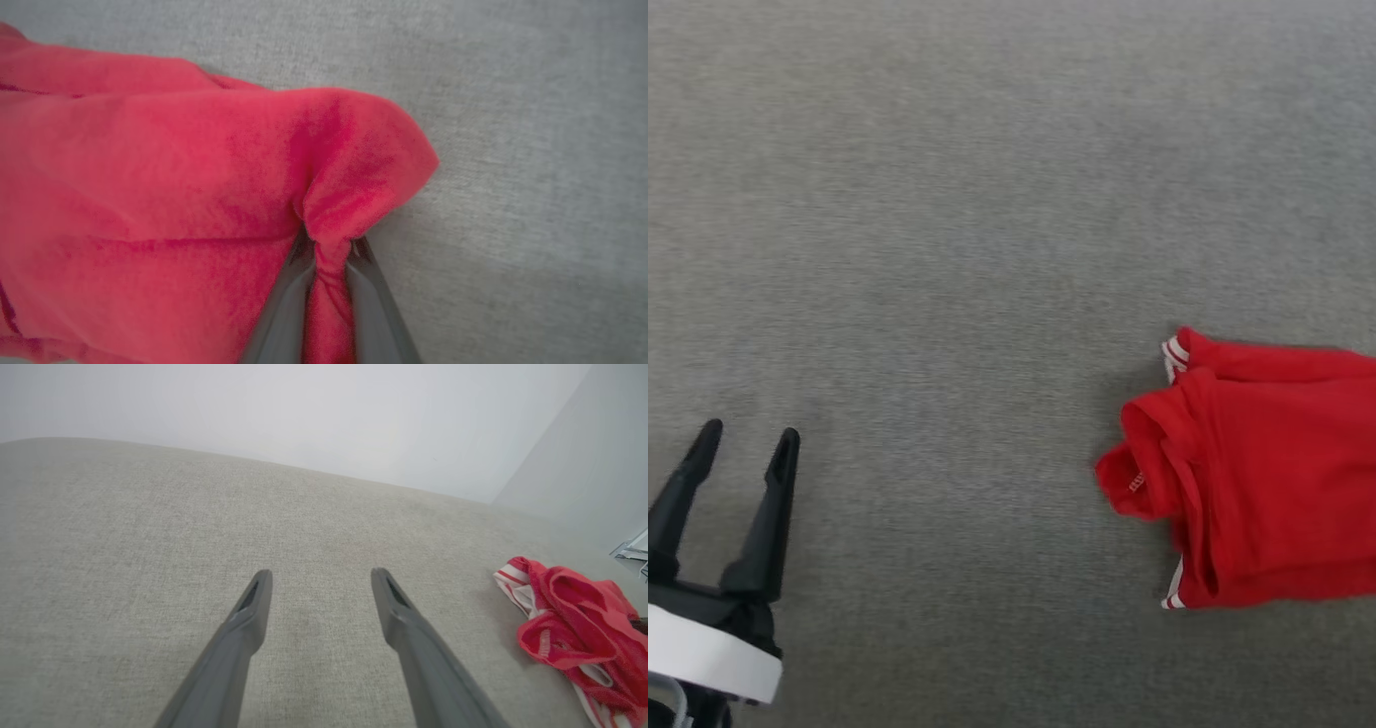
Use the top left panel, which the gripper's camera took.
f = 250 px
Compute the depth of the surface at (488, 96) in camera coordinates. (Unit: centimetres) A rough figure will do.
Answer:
9 cm.
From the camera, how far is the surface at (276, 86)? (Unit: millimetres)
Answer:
98 mm.
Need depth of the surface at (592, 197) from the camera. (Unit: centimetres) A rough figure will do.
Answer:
8 cm.
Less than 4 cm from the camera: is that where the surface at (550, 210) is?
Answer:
No.
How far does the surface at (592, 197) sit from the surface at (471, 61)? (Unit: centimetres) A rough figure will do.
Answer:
6 cm.
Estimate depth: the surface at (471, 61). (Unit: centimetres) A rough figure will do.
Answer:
9 cm.
